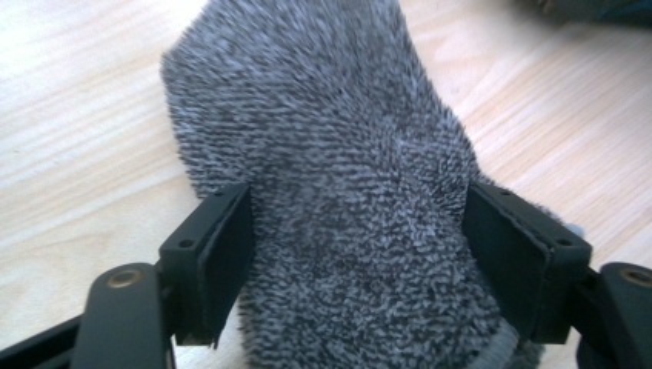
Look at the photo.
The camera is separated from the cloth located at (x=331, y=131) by 10.2 cm.
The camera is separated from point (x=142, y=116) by 13.8 cm.
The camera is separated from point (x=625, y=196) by 12.5 cm.
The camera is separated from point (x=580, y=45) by 15.6 cm.
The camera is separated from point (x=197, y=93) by 11.0 cm.
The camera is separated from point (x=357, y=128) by 10.4 cm.
